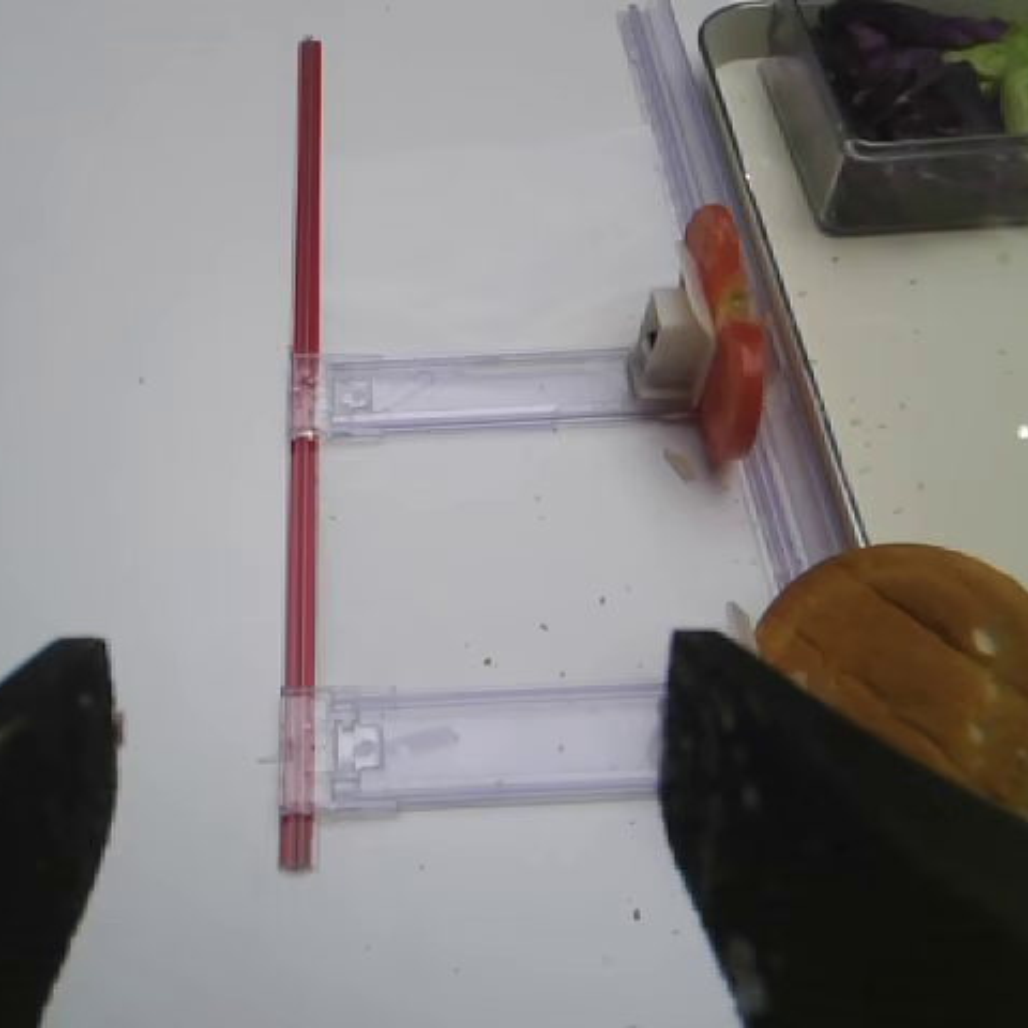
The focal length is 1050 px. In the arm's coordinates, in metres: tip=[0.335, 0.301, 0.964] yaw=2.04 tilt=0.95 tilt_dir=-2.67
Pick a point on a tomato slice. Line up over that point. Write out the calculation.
Tomato slice: pixel (733, 390)
Going straight down, the gripper lands at: (388, 973)
Offset right in the image ≈ 0.116 m
Offset up in the image ≈ 0.164 m
Image right, in the arm's axes = (cos(yaw), sin(yaw)) = (cos(2.04), sin(2.04)) = (-0.452, 0.892)
Image up, in the arm's axes = (-sin(yaw), cos(yaw)) = (-0.892, -0.452)
Move = offset right × image right + offset up × image up = 0.116 × (-0.452, 0.892) + 0.164 × (-0.892, -0.452) = (-0.199, 0.029) m
Goal = tip + move = (0.335, 0.301) + (-0.199, 0.029) = (0.136, 0.330) m
Length of the move = √((-0.199)² + 0.029²) = 0.201 m
Lined up before the move (within 0.02 m)? 0.201 ≥ 0.02, so no
